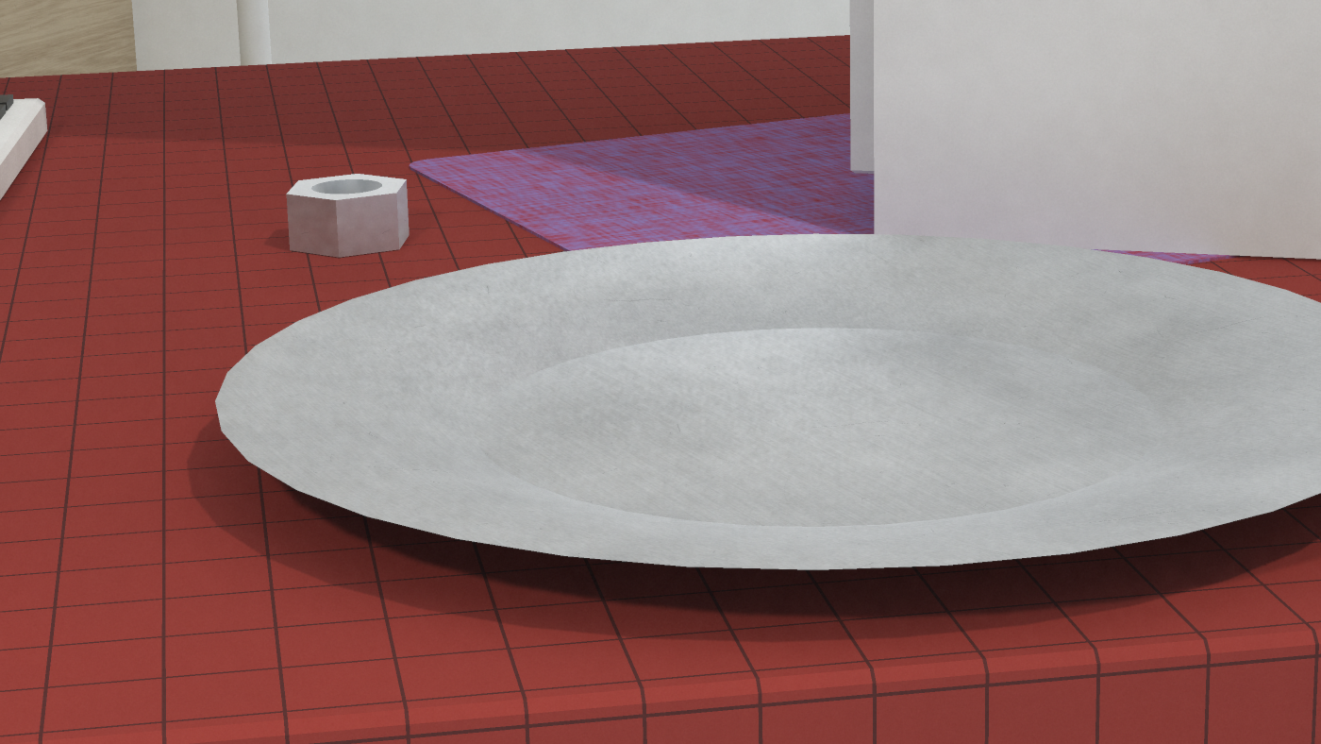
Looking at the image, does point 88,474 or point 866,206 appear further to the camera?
point 866,206

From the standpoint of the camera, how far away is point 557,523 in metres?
0.526

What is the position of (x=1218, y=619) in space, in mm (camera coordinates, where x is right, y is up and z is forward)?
(101, -45, 506)

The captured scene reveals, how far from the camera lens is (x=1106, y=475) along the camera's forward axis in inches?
22.53

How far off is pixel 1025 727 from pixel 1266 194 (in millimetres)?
310

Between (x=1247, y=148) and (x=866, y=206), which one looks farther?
(x=866, y=206)

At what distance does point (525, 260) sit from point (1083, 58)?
16.9 centimetres

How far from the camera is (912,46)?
781mm

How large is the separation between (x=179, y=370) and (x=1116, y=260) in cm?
23.7

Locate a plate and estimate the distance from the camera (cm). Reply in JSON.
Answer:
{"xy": [797, 401], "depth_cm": 62.9}

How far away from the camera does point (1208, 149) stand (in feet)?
2.510

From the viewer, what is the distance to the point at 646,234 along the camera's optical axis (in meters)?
0.812

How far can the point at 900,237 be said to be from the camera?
2.410 ft

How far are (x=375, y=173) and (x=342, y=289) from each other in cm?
15.7

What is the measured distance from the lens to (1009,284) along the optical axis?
69.9 cm

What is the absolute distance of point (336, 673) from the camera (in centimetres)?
49.1

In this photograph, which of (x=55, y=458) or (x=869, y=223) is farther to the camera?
(x=869, y=223)

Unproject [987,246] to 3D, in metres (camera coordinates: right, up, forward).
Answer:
(0.085, 0.033, 0.724)
